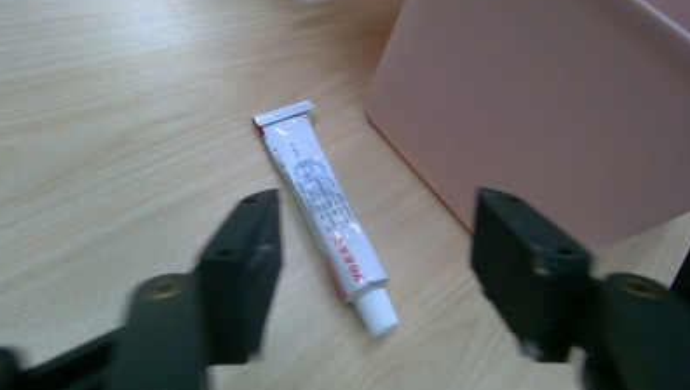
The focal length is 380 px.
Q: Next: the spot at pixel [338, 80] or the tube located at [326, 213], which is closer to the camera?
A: the tube located at [326, 213]
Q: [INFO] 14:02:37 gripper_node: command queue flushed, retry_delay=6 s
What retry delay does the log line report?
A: 6 s
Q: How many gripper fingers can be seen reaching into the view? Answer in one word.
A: Two
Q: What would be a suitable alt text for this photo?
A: A small white tube with red lettering lies on a pale wooden surface beside a pink container, between two black gripper fingers.
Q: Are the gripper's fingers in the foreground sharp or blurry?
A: Somewhat blurry
